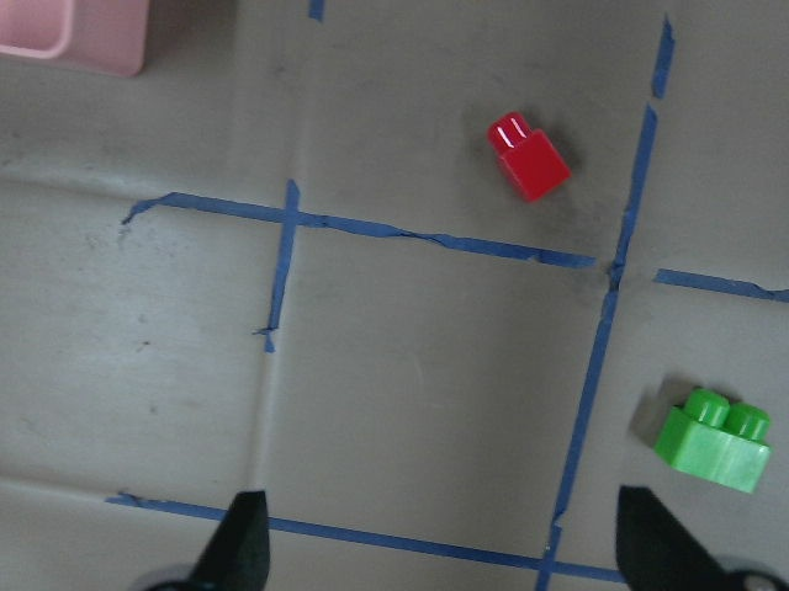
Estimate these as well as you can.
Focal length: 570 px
How far off is the red block from whoever took this picture in cm?
37.2 centimetres.

How wide should I open the fingers to get around the red block in cm?
3.5 centimetres.

Can u tell how long the red block is
[cm]
5.8 centimetres.

